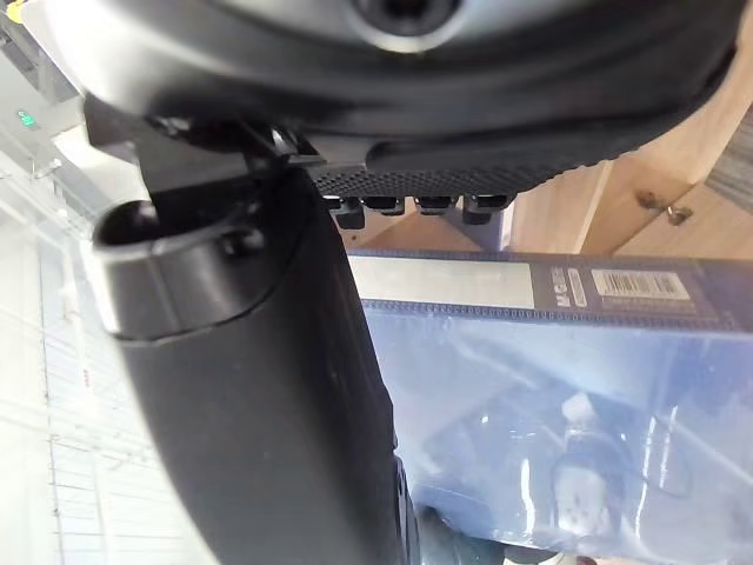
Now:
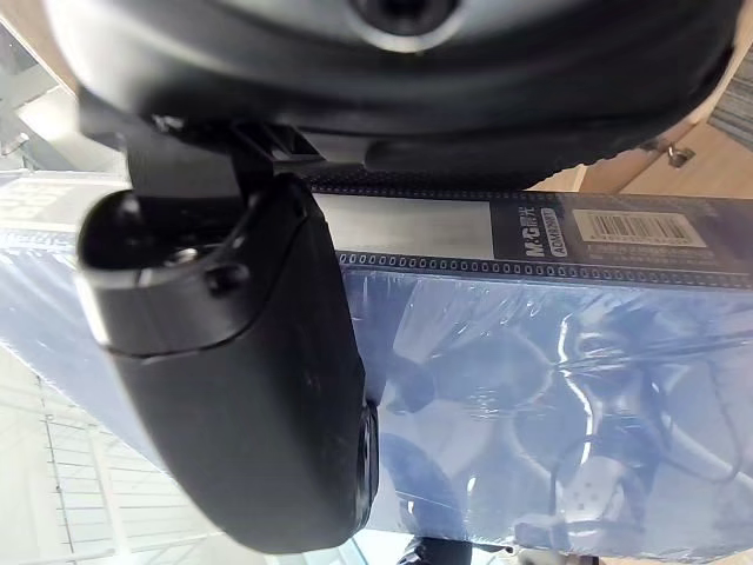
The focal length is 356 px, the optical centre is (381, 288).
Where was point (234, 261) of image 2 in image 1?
on the gripper
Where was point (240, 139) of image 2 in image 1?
on the gripper
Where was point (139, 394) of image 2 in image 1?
on the gripper
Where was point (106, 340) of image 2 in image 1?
on the gripper
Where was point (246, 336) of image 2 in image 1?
on the gripper
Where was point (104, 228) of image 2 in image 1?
on the gripper
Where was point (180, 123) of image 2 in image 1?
on the gripper
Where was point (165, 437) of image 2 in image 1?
on the gripper
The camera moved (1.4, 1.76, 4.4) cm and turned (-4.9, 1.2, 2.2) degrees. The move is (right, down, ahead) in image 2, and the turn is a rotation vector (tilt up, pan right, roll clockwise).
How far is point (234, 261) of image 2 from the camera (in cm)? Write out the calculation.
Match in image 1: it moves with the camera, so can't triangulate
Depth by eye ≈ 4.8 cm
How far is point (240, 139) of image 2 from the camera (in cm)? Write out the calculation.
Match in image 1: it moves with the camera, so can't triangulate
Depth by eye ≈ 5.0 cm
